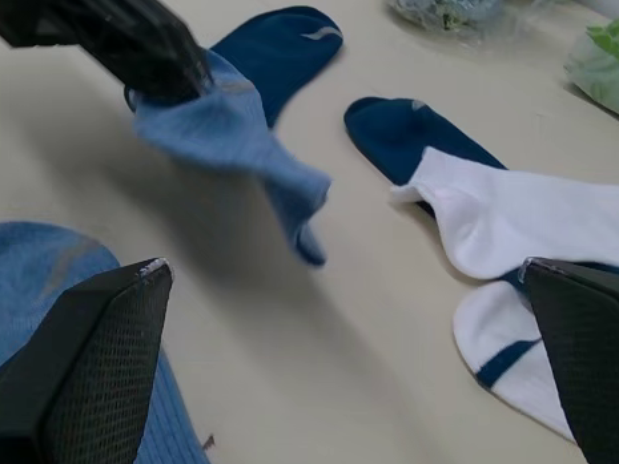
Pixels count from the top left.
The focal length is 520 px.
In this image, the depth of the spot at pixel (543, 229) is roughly 11.3 in.
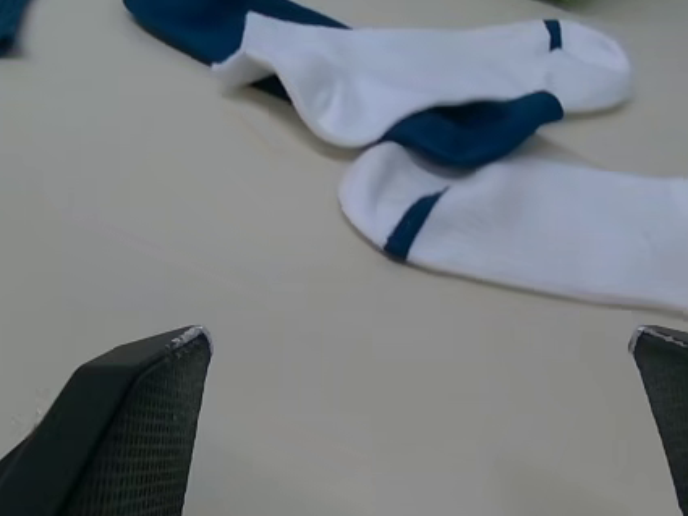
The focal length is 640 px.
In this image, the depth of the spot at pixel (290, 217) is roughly 8.5 in.
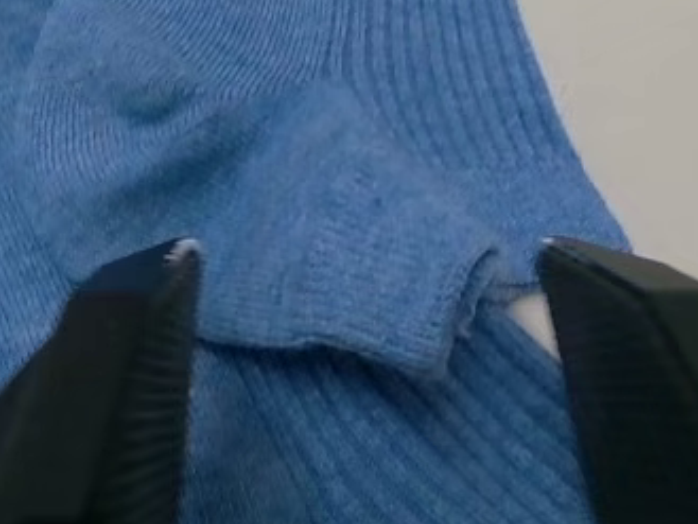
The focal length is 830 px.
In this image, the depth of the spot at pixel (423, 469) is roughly 4.3 in.
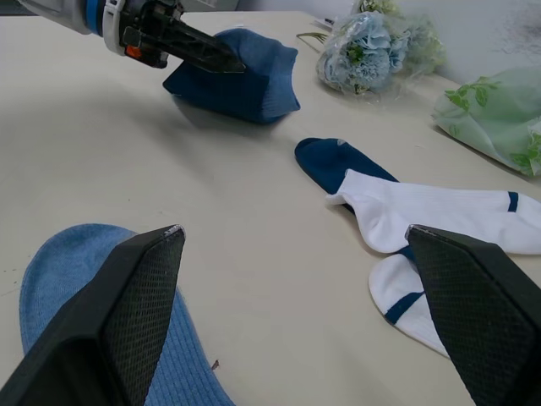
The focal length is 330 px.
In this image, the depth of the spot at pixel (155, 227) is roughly 9.7 in.
